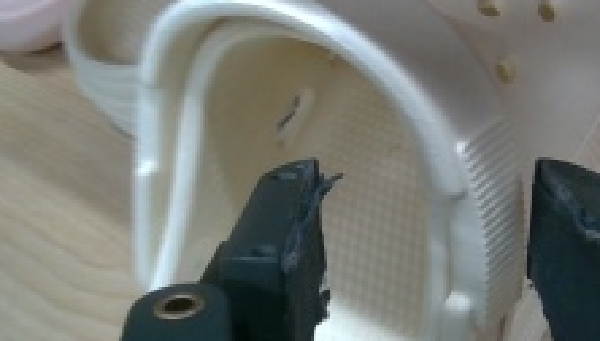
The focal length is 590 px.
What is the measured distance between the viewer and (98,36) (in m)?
0.228

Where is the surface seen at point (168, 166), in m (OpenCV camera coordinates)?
(-0.031, -0.001, 0.146)

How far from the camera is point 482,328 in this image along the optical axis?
0.345 ft

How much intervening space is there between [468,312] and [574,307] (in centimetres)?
2.9

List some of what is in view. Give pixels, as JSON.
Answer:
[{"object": "cream clog", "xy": [377, 25]}]

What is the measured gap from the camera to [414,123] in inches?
3.86

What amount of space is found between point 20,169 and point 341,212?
0.175 meters

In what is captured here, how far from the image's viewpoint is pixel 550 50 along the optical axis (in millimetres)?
148

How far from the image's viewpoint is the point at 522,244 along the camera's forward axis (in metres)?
0.090

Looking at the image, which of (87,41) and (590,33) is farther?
(87,41)

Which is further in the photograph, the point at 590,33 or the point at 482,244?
the point at 590,33

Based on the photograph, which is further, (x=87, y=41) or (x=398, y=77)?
(x=87, y=41)

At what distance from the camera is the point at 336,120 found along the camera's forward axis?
6.96 inches

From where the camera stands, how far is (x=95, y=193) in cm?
26.3

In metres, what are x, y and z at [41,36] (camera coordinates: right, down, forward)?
(-0.126, -0.066, 0.309)

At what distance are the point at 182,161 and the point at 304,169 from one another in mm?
56

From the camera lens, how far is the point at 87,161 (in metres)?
0.274

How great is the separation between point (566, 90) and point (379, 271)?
74mm
